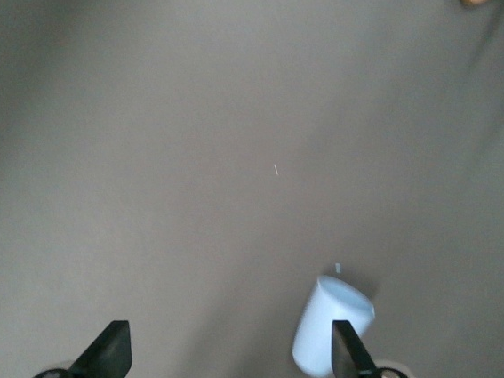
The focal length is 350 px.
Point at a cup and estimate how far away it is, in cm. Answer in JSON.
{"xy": [334, 301], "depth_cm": 42.6}
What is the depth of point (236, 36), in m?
0.42
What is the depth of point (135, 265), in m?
0.46
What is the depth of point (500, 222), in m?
0.48
